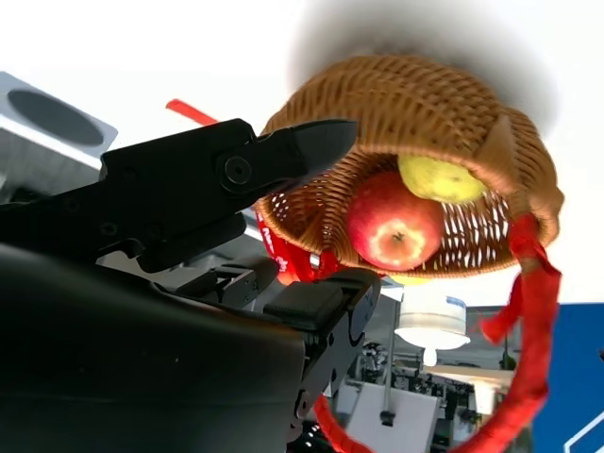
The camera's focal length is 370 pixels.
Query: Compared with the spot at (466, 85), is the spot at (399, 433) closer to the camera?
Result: no
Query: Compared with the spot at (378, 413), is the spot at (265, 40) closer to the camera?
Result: yes
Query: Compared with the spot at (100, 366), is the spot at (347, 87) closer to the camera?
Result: no
